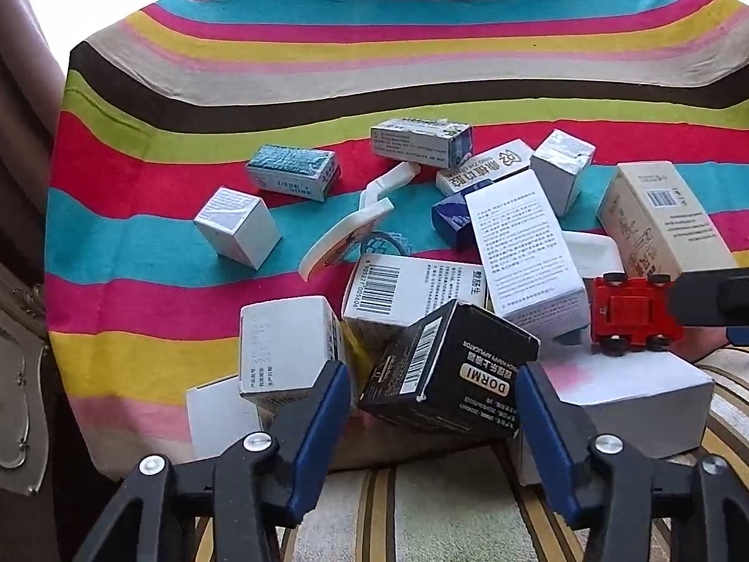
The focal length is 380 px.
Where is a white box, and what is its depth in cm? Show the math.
Position in the image: (531, 275)
Endpoints: (486, 274), (565, 244)
Span in pixels = sqrt((565 - 486)**2 + (274 - 244)**2) = 85 px
True span ~ 3.9 cm
Depth = focal length * true span / span in pixels = 380 * 3.9 / 85 = 17.4 cm
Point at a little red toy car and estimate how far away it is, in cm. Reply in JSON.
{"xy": [631, 317], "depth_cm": 16.7}
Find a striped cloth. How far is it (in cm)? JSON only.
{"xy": [515, 38], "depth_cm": 44.3}
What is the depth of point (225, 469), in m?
0.064
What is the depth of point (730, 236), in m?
0.247
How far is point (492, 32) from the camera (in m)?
0.451
